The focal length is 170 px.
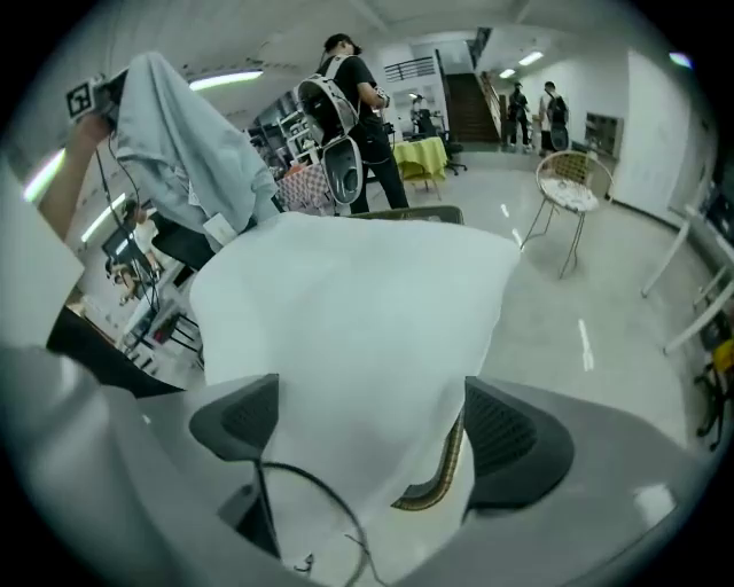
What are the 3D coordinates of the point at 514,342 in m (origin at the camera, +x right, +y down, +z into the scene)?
(0.763, 0.250, 0.711)

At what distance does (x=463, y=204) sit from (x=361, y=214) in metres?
1.75

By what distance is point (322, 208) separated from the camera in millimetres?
2405

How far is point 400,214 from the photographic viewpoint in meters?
0.50

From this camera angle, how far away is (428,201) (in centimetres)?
193.9

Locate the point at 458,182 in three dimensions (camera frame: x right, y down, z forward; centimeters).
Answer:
(137.6, -165.1, 214.0)

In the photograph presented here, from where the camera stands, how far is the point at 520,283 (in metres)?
0.89

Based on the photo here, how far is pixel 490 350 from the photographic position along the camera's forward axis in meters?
0.74

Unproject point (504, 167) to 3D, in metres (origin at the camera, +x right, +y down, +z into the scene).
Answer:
(2.519, -2.291, 2.228)

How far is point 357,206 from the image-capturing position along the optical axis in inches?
54.44

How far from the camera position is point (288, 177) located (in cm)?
214.0

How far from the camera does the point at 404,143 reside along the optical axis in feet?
4.66

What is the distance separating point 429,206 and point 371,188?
2.94m

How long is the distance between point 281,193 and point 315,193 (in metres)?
0.72

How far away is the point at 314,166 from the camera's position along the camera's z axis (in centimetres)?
208.4

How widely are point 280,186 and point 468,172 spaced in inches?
123.41
